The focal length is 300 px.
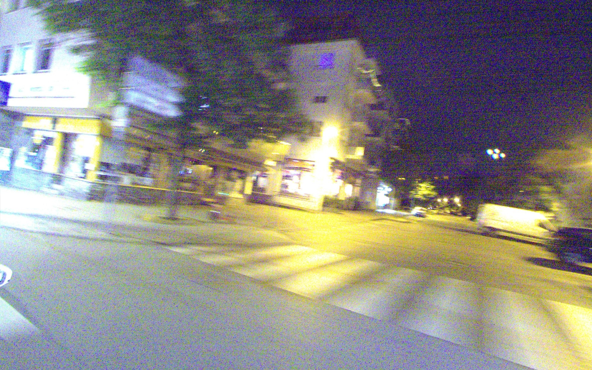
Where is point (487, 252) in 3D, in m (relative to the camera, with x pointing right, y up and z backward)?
(8.36, -2.52, -13.40)

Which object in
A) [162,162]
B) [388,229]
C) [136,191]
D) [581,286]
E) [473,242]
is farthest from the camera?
[388,229]

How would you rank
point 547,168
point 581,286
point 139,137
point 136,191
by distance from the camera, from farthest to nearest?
point 547,168, point 136,191, point 139,137, point 581,286

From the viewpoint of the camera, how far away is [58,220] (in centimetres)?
757

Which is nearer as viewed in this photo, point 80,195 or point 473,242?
point 80,195

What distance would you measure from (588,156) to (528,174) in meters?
8.44

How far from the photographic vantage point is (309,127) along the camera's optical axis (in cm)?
1193

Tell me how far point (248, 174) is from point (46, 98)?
447 inches

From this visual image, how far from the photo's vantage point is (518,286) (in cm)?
726

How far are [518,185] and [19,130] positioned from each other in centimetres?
3428

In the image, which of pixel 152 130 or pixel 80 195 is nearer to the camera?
pixel 152 130

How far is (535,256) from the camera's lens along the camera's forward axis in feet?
48.7

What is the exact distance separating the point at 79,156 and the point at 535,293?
51.4 ft

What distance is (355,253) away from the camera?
9051 mm

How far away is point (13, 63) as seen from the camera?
42.9ft

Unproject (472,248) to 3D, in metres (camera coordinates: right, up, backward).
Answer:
(8.32, -2.51, -14.48)

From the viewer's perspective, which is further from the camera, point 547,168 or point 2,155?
point 547,168

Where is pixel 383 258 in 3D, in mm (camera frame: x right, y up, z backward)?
(2494, -1820, -8811)

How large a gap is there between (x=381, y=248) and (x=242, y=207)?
10.8m

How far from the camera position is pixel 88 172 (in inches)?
472

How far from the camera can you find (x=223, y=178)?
18545 mm

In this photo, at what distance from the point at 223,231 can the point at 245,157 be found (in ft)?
31.4

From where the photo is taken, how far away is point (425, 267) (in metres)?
8.13
